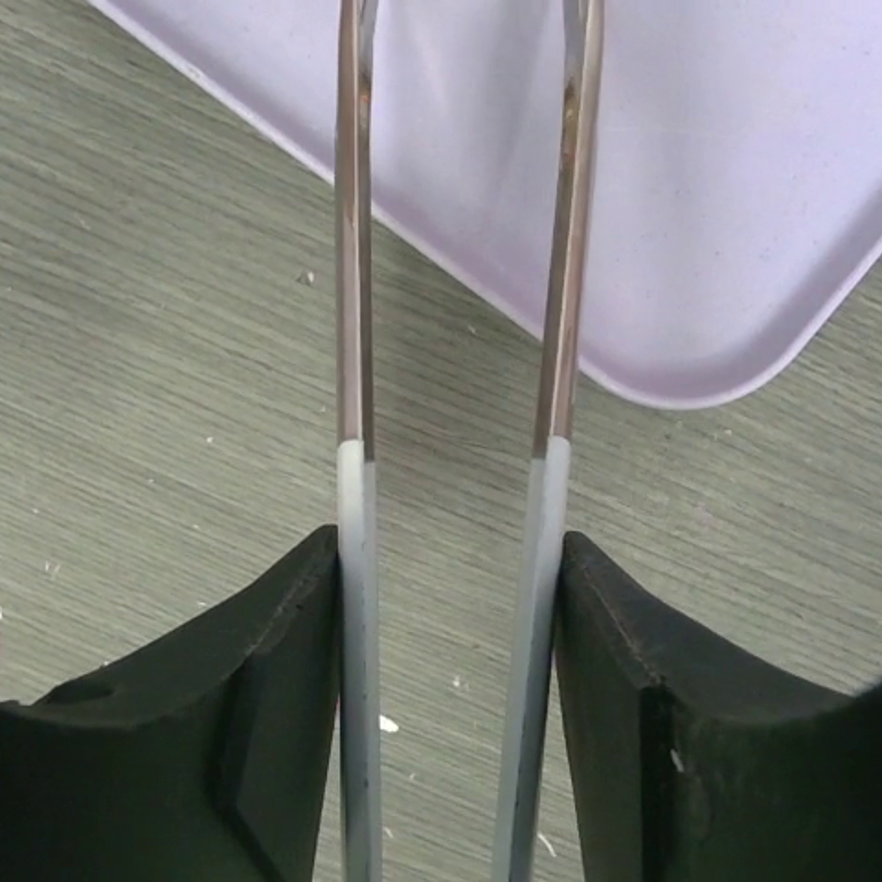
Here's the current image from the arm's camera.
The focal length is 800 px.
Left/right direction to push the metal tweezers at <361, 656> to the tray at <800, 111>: right.
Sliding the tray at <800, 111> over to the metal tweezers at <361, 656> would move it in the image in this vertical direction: down.
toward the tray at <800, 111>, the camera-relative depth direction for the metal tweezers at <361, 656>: farther
